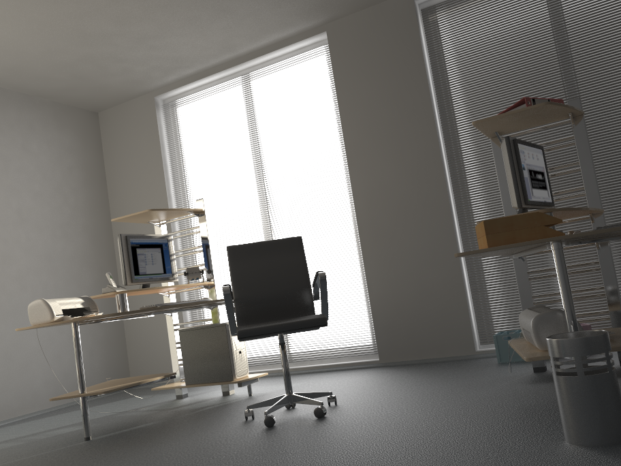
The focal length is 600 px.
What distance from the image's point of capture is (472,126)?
4.78 meters

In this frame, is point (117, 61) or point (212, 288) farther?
point (117, 61)

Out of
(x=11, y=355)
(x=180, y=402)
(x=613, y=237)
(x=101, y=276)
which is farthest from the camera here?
(x=101, y=276)

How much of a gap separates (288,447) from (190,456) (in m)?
0.48

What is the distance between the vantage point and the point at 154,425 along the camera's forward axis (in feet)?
12.4

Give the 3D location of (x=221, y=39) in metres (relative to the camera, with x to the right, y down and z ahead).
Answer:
(-0.78, -1.69, 5.29)

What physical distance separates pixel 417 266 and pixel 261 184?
1.70 metres

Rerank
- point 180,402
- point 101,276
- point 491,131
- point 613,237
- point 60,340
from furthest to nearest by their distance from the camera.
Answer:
1. point 101,276
2. point 60,340
3. point 180,402
4. point 491,131
5. point 613,237

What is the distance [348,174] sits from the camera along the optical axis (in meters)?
5.36

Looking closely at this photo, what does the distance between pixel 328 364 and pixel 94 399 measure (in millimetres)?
2336

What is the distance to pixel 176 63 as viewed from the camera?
5.65m

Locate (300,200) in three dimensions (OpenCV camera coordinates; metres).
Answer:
(-0.09, -0.30, 5.60)

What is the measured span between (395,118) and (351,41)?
81 centimetres

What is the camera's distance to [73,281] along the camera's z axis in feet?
19.2

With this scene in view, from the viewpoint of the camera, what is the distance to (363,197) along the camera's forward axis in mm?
5113

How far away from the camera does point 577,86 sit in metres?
4.43

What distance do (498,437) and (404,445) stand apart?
37 centimetres

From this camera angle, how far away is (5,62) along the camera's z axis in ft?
16.7

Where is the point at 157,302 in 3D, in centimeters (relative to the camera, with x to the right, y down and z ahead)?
(-156, 71, 613)

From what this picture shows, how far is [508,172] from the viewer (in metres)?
3.12

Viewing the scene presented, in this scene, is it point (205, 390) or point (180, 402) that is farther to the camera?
point (205, 390)

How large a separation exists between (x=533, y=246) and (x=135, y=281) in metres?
2.84
